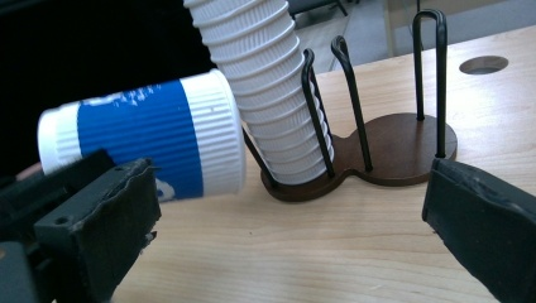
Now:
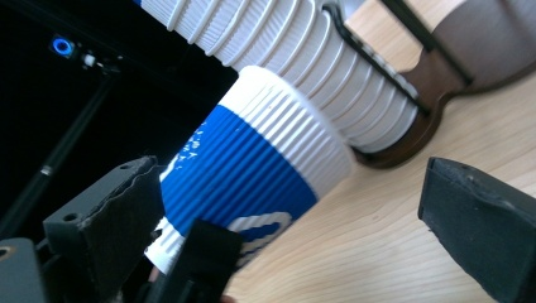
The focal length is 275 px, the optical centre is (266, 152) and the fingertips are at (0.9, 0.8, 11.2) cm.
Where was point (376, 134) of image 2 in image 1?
[287, 169]
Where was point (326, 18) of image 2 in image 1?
[302, 58]
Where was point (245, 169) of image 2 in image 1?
[165, 139]
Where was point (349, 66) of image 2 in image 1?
[296, 105]
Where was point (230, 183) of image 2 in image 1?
[147, 141]
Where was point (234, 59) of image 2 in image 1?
[212, 43]
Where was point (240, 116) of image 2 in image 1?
[188, 100]
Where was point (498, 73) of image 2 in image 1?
[388, 174]
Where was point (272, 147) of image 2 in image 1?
[194, 136]
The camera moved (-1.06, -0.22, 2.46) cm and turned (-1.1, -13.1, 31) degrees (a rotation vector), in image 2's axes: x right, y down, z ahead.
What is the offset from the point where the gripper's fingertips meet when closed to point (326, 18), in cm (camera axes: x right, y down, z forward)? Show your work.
Match in image 1: (302, 58)
Lens distortion: small
Corrected for the turn = (302, 58) rotated by (1.1, 13.1, -31) degrees = (307, 27)
Parallax in x = 307 - 326 = -19 px
Pixels from centre = 307 - 266 = 41 px
Depth = (focal length * move right - pixels from centre * move ahead) / parallax = (275 * (-1.06) - 41 * 2.46) / (-19) = (-291.5 - 100.86) / (-19) = -392.36 / (-19) = 20.7 cm
Right of the camera = (x - centre x) * depth / focal length = (326 - 266) * 20.7 / 275 = 4.5 cm
Down from the camera = (y - centre y) * depth / focal length = (18 - 152) * 20.7 / 275 = -10.1 cm
Offset = (right, down, depth) - fingertips = (4.5, -10.1, 20.7) - (0.9, 0.8, 11.2) = (3.6, -10.9, 9.5) cm
Is that point where the fingertips would close? no
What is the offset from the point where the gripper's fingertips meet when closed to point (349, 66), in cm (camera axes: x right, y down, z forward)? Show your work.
Match in image 1: (296, 105)
Lens distortion: small
Corrected for the turn = (296, 105) rotated by (1.1, 13.1, -31) degrees = (327, 72)
Parallax in x = 327 - 349 = -22 px
Pixels from centre = 327 - 266 = 61 px
Depth = (focal length * move right - pixels from centre * move ahead) / parallax = (275 * (-1.06) - 61 * 2.46) / (-22) = (-291.5 - 150.06) / (-22) = -441.56 / (-22) = 20.1 cm
Right of the camera = (x - centre x) * depth / focal length = (349 - 266) * 20.1 / 275 = 6.1 cm
Down from the camera = (y - centre y) * depth / focal length = (66 - 152) * 20.1 / 275 = -6.3 cm
Offset = (right, down, depth) - fingertips = (6.1, -6.3, 20.1) - (0.9, 0.8, 11.2) = (5.2, -7.1, 8.9) cm
Is that point where the fingertips would close? no
